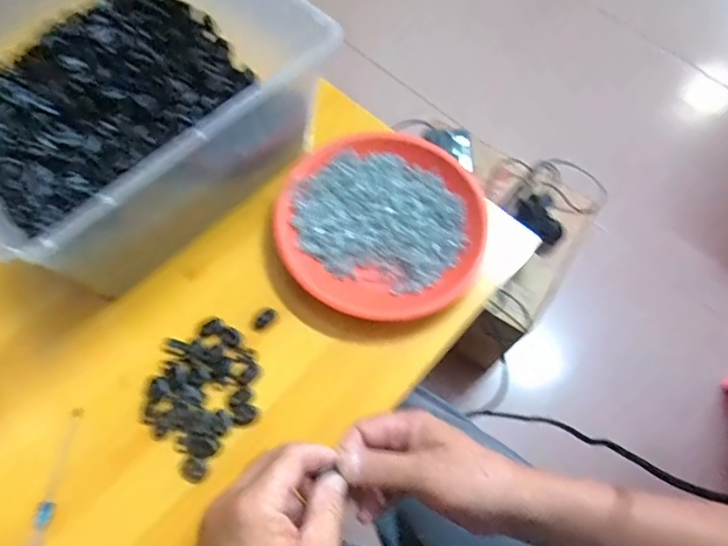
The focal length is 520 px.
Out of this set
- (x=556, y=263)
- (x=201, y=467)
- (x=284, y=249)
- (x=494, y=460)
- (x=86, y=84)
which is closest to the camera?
(x=494, y=460)

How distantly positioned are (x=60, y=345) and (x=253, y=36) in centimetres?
33.0

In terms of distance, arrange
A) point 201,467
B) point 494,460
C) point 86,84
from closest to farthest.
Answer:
point 494,460 → point 201,467 → point 86,84

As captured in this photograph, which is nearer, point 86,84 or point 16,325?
point 16,325

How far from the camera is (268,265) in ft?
1.531

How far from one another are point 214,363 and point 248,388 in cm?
3.7

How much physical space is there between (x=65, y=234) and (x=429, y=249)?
0.294m

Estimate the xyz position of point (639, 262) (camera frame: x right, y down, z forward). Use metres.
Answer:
(0.603, -0.022, 1.131)

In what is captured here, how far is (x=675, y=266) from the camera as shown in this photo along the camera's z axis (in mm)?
1079

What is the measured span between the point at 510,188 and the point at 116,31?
59.7 centimetres

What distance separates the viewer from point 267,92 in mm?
394

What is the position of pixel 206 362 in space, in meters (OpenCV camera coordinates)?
(-0.132, 0.075, 0.433)

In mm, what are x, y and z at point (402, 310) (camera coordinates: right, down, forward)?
(34, 33, 457)

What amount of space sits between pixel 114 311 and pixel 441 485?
1.025ft

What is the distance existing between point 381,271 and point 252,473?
0.219 m

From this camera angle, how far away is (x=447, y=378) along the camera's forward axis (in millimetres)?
1043

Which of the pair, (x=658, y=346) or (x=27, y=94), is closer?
(x=27, y=94)

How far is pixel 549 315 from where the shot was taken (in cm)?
129.3

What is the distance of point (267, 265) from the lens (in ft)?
1.533

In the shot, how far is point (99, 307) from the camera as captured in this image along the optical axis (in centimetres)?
45.0

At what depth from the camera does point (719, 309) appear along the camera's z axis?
1053mm

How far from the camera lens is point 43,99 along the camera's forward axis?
50.5 cm

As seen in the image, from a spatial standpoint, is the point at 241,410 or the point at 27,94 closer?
the point at 241,410
